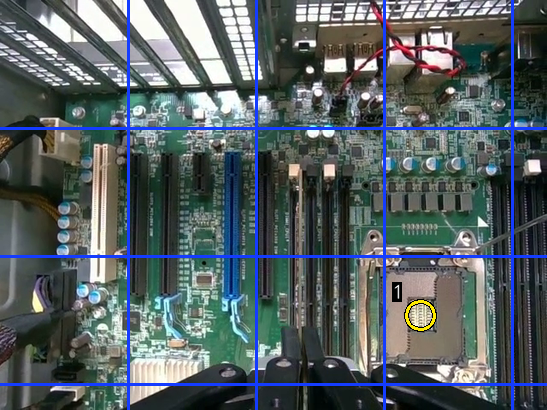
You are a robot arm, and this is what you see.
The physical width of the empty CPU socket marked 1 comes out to 5 cm.
